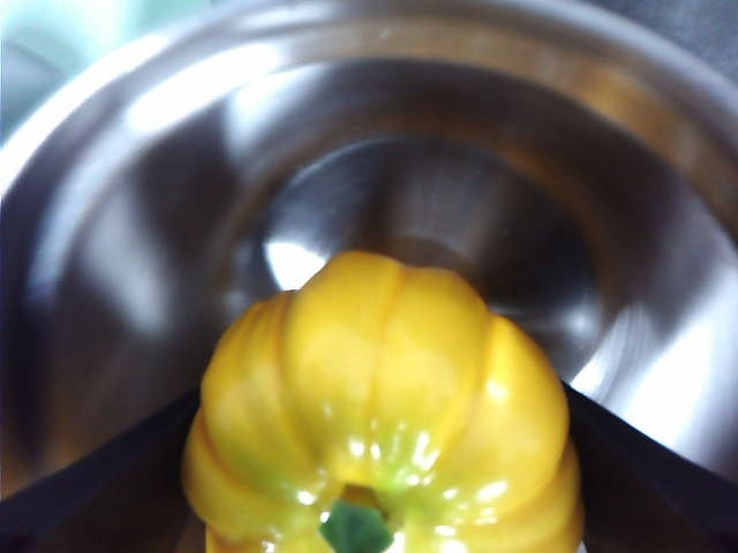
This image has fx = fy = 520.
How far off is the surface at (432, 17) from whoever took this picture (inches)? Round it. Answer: 4 in
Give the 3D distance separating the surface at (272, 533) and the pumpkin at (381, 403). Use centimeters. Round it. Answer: 3 cm
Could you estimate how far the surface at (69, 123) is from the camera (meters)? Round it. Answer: 0.11 m
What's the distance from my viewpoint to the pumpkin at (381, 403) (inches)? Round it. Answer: 3 in
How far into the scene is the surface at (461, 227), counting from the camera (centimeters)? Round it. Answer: 15 cm
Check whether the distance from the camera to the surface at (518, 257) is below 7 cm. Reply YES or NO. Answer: NO
